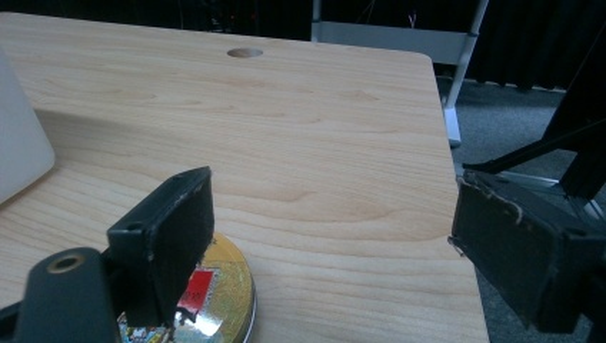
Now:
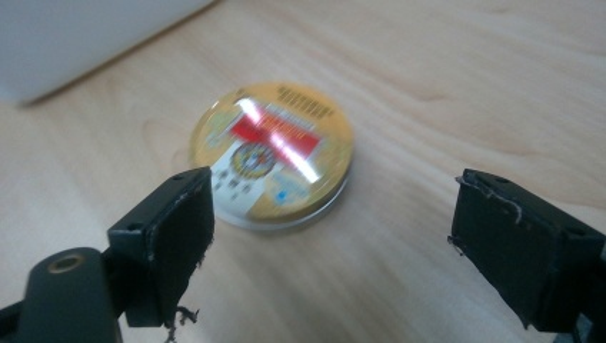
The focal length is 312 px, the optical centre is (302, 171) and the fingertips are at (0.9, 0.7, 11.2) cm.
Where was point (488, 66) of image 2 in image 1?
[328, 159]
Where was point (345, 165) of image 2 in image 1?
[248, 286]
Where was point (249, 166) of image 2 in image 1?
[138, 338]
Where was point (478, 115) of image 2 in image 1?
[339, 197]
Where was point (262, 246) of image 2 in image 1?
out of view
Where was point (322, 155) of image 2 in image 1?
[221, 287]
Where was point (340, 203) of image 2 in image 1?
[258, 330]
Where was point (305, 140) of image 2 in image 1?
[196, 280]
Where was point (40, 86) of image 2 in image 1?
out of view
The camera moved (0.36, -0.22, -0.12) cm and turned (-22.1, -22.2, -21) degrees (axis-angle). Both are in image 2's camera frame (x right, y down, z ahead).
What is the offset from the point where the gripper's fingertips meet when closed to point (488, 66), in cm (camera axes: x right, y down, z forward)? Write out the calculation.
Match in image 1: (328, 159)
Lens distortion: small
With the camera's turn undone = (328, 159) rotated by (22.1, 22.2, 21) degrees = (497, 60)
Parallax in x = 497 - 488 = 9 px, too small to triangulate
Depth by eye ≈ 18.8 cm
Right of the camera = (x - centre x) * depth / focal length = (488 - 302) * 18.8 / 312 = 11.2 cm
Down from the camera = (y - centre y) * depth / focal length = (66 - 171) * 18.8 / 312 = -6.3 cm
Offset = (right, down, depth) - fingertips = (11.2, -6.3, 18.8) - (0.9, 0.7, 11.2) = (10.3, -7.0, 7.6) cm
If I closed now, would that point be between the fingertips? no
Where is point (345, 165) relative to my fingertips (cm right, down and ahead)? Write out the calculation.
Match in image 1: (248, 286)
Lens distortion: small
With the camera's turn undone = (248, 286) rotated by (22.1, 22.2, 21) degrees = (355, 158)
Parallax in x = 355 - 345 = 10 px
Pixels from centre = 355 - 302 = 53 px
Depth = (focal length * move right - pixels from centre * move ahead) / parallax = (312 * 0.36 - 53 * (-0.12)) / 10 = (112.32 - (-6.36)) / 10 = 118.68 / 10 = 11.9 cm
Right of the camera = (x - centre x) * depth / focal length = (345 - 302) * 11.9 / 312 = 1.6 cm
Down from the camera = (y - centre y) * depth / focal length = (165 - 171) * 11.9 / 312 = -0.2 cm
Offset = (right, down, depth) - fingertips = (1.6, -0.2, 11.9) - (0.9, 0.7, 11.2) = (0.7, -0.9, 0.7) cm
If I closed now, would that point be between the fingertips? maybe
